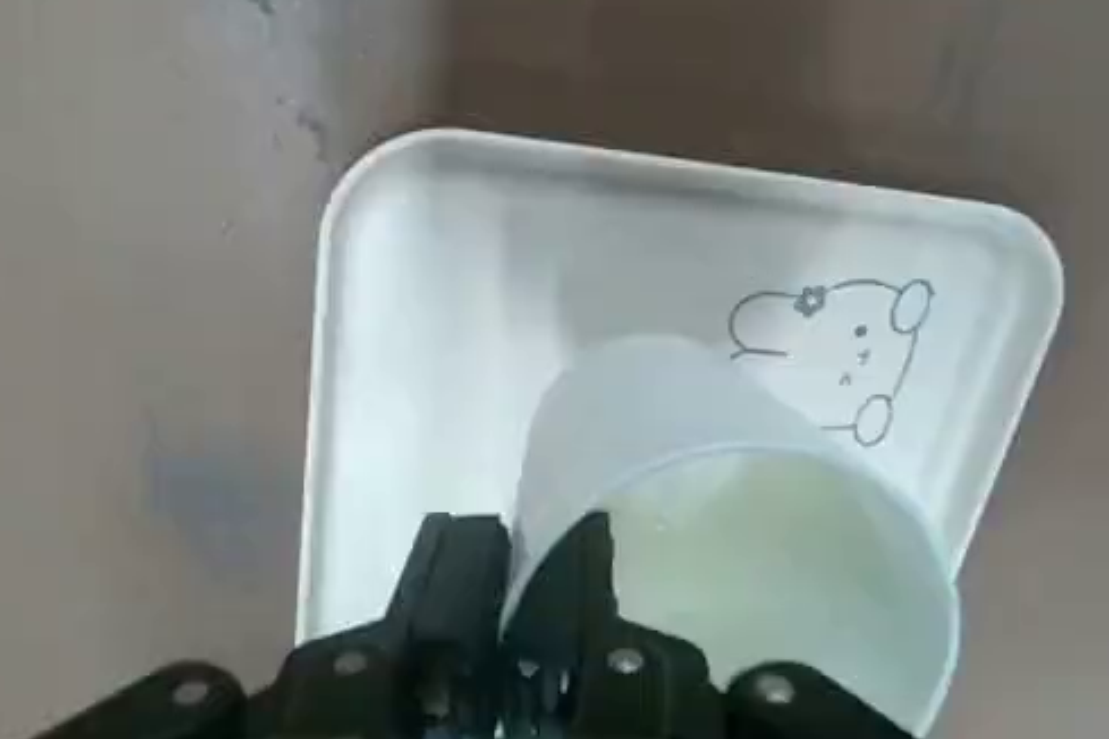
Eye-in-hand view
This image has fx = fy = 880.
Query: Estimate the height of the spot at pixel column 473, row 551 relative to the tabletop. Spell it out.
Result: Thirteen centimetres
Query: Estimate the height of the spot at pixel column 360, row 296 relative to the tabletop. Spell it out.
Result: Zero centimetres
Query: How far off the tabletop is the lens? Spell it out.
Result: Twenty-four centimetres
